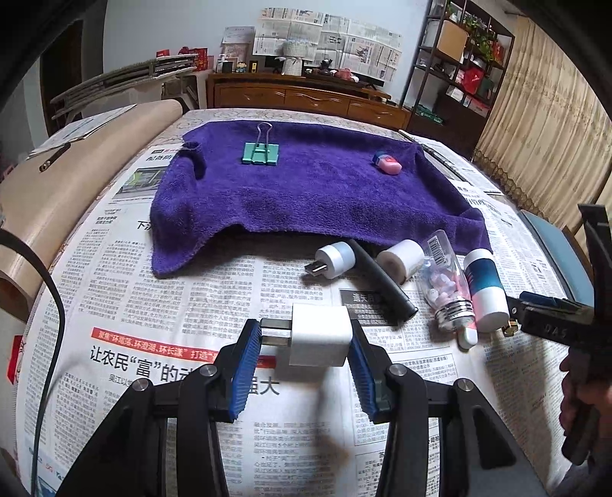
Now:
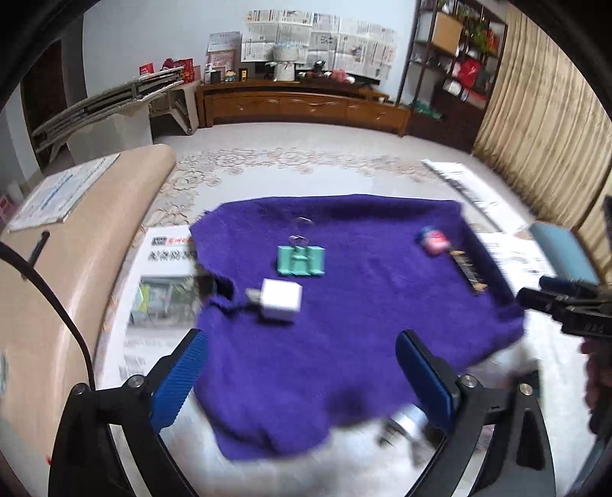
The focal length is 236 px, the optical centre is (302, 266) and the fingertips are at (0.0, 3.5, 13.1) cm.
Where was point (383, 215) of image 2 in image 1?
[344, 147]
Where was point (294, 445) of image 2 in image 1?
[210, 226]
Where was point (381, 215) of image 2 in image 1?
[342, 146]
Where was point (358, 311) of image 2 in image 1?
[300, 184]
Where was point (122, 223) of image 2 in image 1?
[130, 138]
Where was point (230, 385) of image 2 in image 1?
[177, 193]
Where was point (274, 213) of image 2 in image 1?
[247, 130]
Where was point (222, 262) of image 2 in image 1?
[199, 141]
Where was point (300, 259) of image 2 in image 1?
[260, 151]
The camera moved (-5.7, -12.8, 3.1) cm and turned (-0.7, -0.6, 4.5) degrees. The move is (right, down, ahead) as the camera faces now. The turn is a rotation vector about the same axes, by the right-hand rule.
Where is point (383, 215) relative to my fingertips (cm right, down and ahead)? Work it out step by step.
Match in image 1: (344, 147)
Lens distortion: too large to triangulate
Depth by eye ≈ 28.0 cm
Right of the camera ≈ 10.2 cm
Down from the camera ≈ -6.4 cm
Offset = (right, down, depth) − fingertips = (10.2, -6.4, 28.0) − (0.0, 3.5, 13.1) = (10.2, -9.9, 14.9) cm
Between the fingers? no
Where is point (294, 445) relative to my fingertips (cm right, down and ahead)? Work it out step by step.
Match in image 1: (210, 226)
Lens distortion: too large to triangulate
Depth by eye ≈ 11.3 cm
Right of the camera ≈ -0.5 cm
Down from the camera ≈ 10.9 cm
Offset = (right, down, depth) − fingertips = (-0.5, 10.9, 11.3) − (0.0, 3.5, 13.1) = (-0.5, 7.4, -1.8) cm
Between the fingers? no
